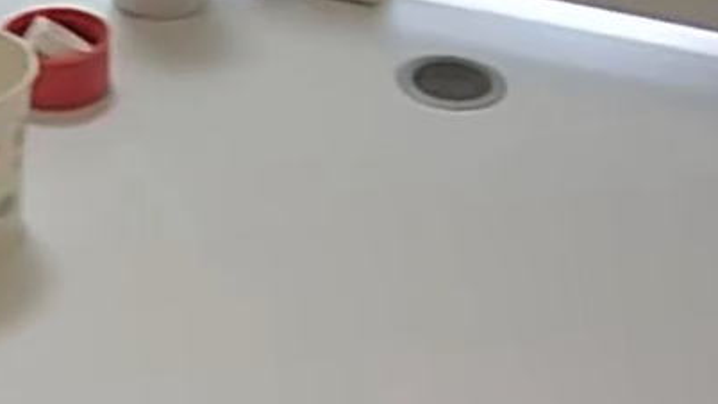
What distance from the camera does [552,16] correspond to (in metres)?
0.786

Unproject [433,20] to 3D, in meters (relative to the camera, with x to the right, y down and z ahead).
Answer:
(0.044, -0.109, 0.783)

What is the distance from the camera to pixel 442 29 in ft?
2.563

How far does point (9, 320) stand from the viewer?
58.5 cm

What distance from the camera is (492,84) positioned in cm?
72.5

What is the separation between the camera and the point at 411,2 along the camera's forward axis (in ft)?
2.610

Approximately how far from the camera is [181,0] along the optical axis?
2.488ft

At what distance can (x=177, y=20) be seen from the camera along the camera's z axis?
76.5 cm

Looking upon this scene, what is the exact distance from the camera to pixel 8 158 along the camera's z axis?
1.769 ft

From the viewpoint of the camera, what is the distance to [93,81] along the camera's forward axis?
671 millimetres
